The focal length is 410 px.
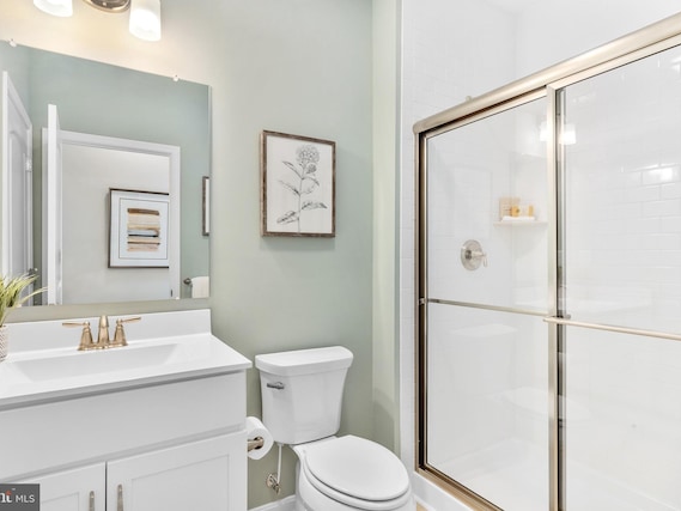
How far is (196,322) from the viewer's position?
5.39 ft

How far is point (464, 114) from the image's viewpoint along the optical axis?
6.00ft

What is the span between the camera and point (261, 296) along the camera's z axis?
1814 millimetres

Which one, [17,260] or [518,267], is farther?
[518,267]

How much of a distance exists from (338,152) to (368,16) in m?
0.74

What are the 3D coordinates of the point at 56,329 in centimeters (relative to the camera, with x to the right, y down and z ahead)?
(-97, 25, 141)

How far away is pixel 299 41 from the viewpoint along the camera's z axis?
75.0 inches

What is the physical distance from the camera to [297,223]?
6.17ft

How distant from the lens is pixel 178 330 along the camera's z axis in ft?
5.28

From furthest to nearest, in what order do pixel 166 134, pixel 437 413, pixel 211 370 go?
pixel 437 413, pixel 166 134, pixel 211 370

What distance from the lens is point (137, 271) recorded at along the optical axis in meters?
1.56

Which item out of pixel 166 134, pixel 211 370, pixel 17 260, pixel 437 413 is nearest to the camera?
pixel 211 370

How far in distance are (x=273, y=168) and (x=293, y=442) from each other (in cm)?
117

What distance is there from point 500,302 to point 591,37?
4.89ft

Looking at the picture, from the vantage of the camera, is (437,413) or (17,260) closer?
(17,260)

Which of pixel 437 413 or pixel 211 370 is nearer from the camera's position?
pixel 211 370

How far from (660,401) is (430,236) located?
1.07 meters

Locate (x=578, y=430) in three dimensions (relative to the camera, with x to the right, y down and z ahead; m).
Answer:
(0.86, 0.63, 1.50)

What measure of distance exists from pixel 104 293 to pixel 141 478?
27.6 inches

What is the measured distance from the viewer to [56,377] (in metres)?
1.29

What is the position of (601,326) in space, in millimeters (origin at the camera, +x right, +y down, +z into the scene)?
(864, 234, 1369)

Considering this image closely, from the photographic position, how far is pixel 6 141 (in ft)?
4.43

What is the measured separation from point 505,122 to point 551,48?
931mm
